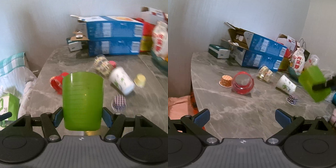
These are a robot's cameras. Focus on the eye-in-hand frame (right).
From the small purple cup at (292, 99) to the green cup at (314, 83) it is 18.1 centimeters.
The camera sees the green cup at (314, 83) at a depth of 20.3 centimeters.
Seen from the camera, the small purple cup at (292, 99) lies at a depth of 37.3 centimeters.
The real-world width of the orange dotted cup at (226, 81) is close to 4.1 centimeters.
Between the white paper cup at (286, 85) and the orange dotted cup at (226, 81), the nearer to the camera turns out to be the orange dotted cup.
